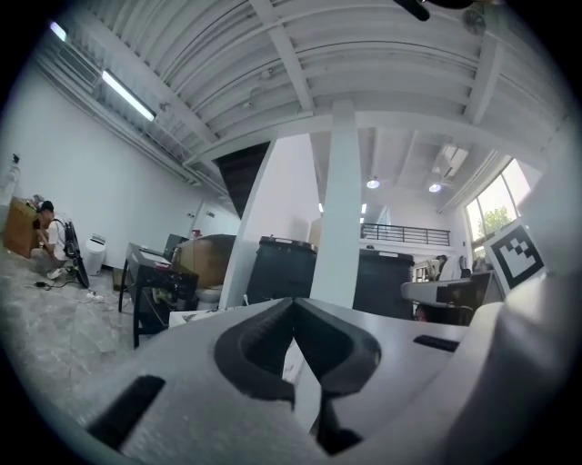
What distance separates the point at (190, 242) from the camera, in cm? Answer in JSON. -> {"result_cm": 115.9}
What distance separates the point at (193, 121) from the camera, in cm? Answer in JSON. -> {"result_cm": 151.8}
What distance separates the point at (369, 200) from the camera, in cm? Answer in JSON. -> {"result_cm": 536.2}
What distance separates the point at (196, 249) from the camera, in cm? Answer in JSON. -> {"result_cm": 112.0}
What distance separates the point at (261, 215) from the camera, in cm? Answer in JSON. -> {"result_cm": 149.9}
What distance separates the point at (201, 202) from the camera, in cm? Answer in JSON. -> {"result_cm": 353.1}
